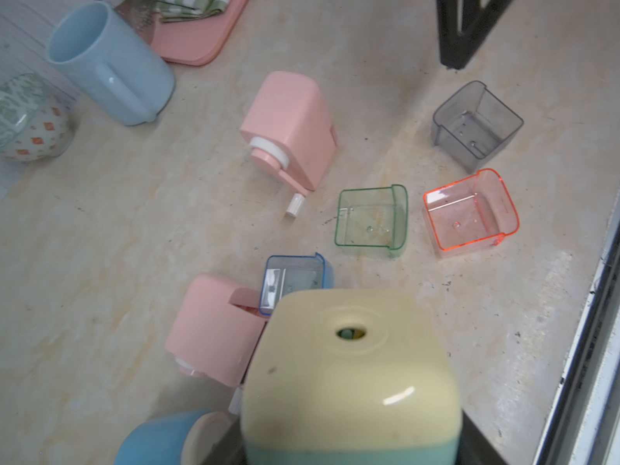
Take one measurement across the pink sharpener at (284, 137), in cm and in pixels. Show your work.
Real size: about 8.4 cm
Edges: (245, 118), (330, 161)
Apparent size = sqrt((330 - 245)^2 + (161 - 118)^2) = 95 px
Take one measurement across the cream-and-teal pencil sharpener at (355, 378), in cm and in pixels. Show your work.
Real size: about 4.7 cm
Edges: (246, 378), (455, 378)
Apparent size = 455 - 246 = 209 px
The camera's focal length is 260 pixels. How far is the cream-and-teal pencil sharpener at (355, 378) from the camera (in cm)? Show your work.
Depth = focal length * real size / apparent size = 260 * 4.7 / 209 = 5.8 cm
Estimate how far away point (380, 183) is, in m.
0.26
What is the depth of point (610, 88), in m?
0.24
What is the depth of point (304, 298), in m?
0.08
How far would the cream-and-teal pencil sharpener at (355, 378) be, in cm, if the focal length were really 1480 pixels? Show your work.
Depth = focal length * real size / apparent size = 1480 * 4.7 / 209 = 33.3 cm
